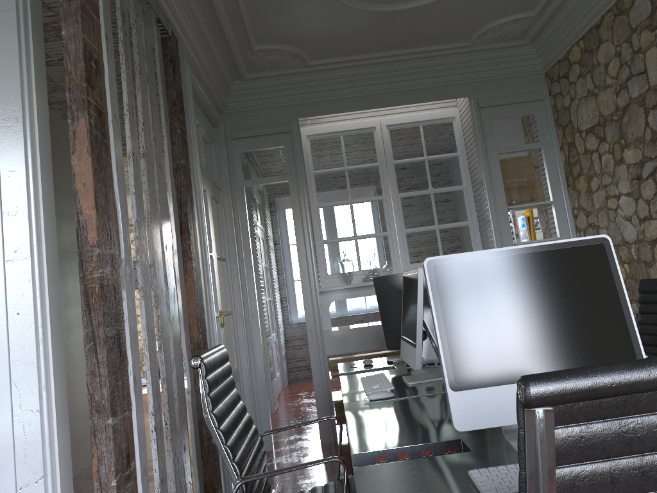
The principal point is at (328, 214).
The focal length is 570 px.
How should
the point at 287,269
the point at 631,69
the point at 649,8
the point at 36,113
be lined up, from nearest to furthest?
the point at 36,113, the point at 649,8, the point at 631,69, the point at 287,269

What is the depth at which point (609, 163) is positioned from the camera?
13.2 feet

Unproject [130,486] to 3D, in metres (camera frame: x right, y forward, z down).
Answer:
(-0.63, 1.81, 0.87)

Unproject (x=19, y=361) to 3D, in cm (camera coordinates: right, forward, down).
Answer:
(-109, 201, 52)

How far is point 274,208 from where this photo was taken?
8547mm

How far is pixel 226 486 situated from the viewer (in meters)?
3.18

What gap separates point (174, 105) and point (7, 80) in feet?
3.63

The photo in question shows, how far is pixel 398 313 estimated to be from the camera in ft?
10.1

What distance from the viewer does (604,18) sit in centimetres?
385

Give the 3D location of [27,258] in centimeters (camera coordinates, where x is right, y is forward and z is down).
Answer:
(-109, 206, 16)

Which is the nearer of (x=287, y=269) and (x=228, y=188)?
(x=228, y=188)

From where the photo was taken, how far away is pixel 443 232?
5.08m

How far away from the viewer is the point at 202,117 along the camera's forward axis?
4126 millimetres

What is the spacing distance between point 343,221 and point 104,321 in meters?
3.43

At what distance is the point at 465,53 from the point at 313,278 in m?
2.27

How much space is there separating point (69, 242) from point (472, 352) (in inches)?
173

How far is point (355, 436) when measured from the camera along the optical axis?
169 centimetres

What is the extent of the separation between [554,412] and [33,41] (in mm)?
2268

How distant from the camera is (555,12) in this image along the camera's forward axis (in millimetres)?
4243

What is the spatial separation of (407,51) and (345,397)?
308cm

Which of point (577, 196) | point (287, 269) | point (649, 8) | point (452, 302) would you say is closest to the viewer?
point (452, 302)

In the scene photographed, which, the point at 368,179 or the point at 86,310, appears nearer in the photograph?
the point at 86,310

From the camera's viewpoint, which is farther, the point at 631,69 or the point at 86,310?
the point at 631,69
